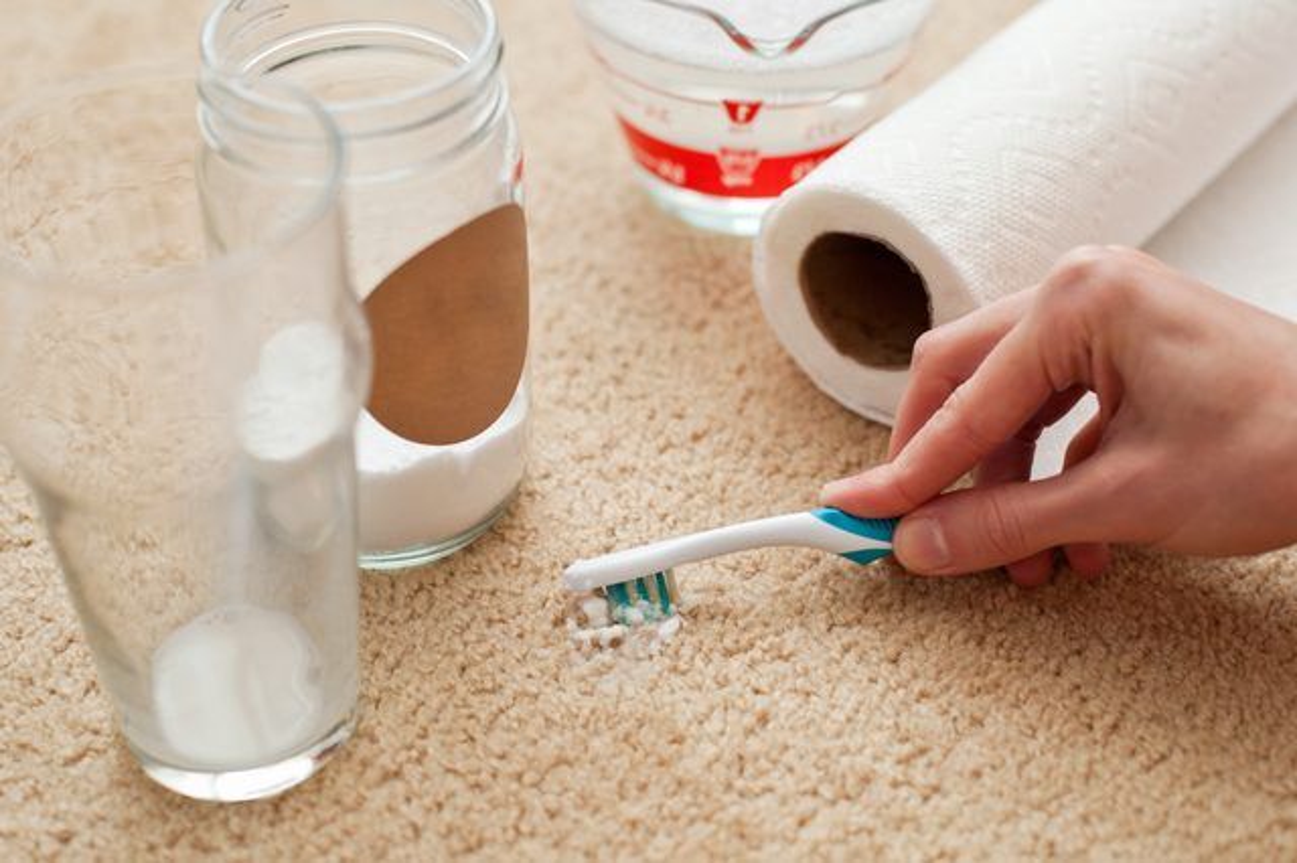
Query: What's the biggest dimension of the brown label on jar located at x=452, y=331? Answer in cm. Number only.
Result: 6.9
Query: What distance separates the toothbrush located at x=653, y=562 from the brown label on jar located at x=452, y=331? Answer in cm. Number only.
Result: 8.7
